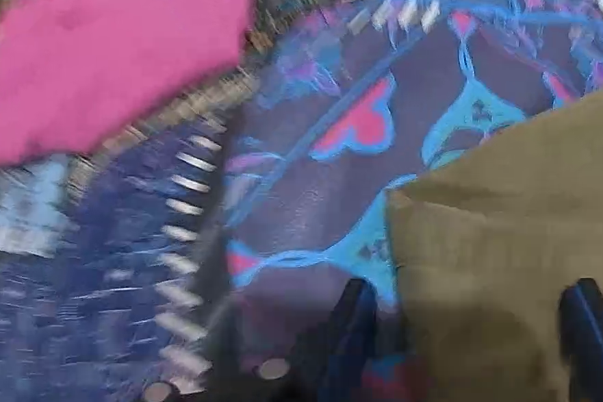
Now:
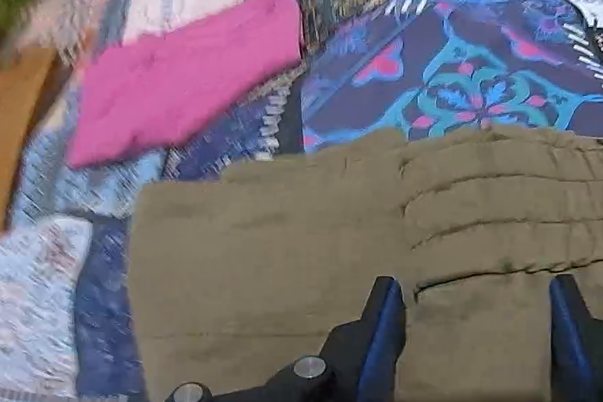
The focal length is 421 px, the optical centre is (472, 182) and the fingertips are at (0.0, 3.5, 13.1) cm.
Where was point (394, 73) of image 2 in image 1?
[380, 141]
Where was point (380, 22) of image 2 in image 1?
[367, 38]
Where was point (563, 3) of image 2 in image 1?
out of view
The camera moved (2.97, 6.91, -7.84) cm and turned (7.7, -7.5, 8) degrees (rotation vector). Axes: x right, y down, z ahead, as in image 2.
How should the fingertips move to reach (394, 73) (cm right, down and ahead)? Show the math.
In image 1: (380, 141)
Lens distortion: small
Without the rotation = (380, 141) rotated by (-7.7, 7.5, -8) degrees = (436, 207)
Shift in y = 207 - 73 = 134 px
Pixels from centre = 207 - 182 = 25 px
Depth = (focal length * move down - pixels from centre * move ahead) / shift = (421 * 6.91 - 25 * (-7.84)) / 134 = (2909.11 - (-196)) / 134 = 3105.11 / 134 = 23.2 cm
Right of the camera: about -4.5 cm
Down from the camera: about -6.2 cm
From the fingertips = (right, down, depth) - fingertips = (-4.5, -6.2, 23.2) - (0.0, 3.5, 13.1) = (-4.5, -9.7, 10.1) cm
Would closing now pinch that exact spot? no
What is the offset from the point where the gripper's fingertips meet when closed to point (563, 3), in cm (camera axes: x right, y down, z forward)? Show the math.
In image 1: out of view, so can't triangulate
Depth by eye: about 29.0 cm
Right of the camera: about 6.8 cm
Down from the camera: about -13.4 cm
From the fingertips = (right, down, depth) - fingertips = (6.8, -13.4, 29.0) - (0.0, 3.5, 13.1) = (6.8, -16.9, 15.9) cm
Would closing now pinch that exact spot? no
